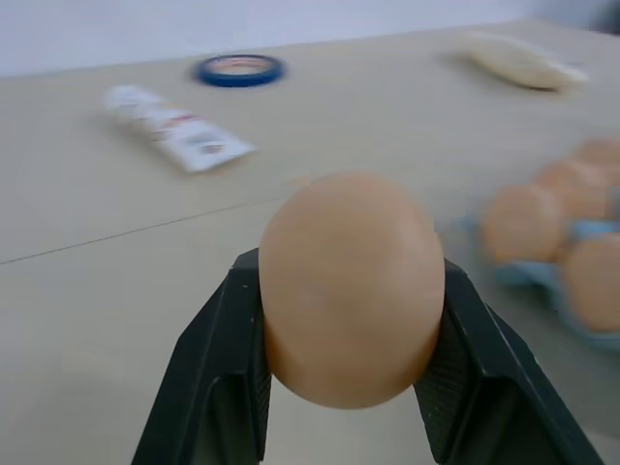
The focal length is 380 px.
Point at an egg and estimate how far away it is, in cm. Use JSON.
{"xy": [350, 286], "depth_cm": 6.2}
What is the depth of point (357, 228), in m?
0.07
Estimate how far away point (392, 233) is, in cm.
6.5
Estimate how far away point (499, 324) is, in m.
0.06
